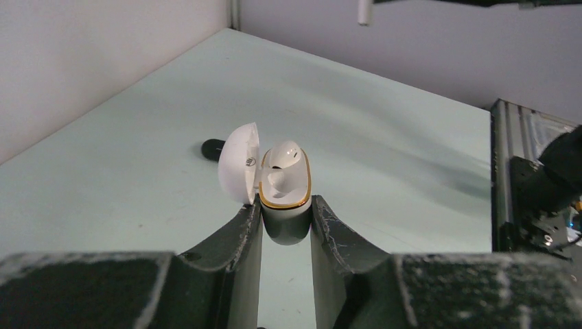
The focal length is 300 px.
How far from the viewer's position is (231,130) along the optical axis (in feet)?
1.770

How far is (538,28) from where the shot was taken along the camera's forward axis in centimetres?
59.1

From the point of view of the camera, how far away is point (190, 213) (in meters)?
0.415

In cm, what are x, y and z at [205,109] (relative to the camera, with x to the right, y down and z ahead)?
(-17.0, -10.8, 57.3)

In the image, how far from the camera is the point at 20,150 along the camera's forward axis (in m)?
0.468

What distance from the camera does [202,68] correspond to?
67.1 cm

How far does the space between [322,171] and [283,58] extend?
37.7 cm

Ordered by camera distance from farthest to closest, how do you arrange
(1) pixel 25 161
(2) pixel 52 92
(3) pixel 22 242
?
(2) pixel 52 92 → (1) pixel 25 161 → (3) pixel 22 242

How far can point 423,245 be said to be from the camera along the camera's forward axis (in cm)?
41.9

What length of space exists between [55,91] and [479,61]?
2.789 feet

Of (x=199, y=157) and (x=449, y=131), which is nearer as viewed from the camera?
(x=199, y=157)

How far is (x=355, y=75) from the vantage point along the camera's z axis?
2.368 ft

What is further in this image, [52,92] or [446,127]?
[446,127]

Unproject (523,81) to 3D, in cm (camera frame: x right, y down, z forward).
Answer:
(52.2, -18.9, 66.3)

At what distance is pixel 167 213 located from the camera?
0.412m

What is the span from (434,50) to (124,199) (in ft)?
2.354

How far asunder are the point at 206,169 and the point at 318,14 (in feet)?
1.737
